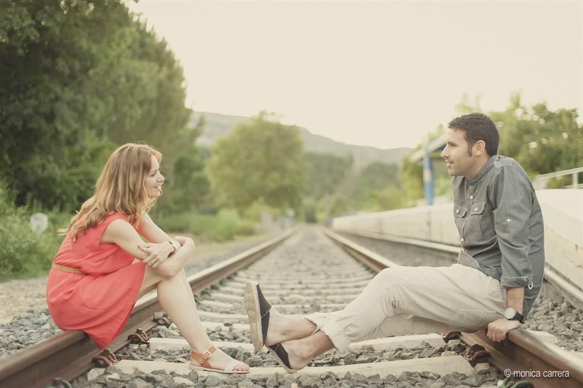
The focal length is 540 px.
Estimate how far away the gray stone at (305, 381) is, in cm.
248.2
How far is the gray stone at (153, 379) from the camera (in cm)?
246.9
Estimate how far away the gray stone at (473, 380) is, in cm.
239.5
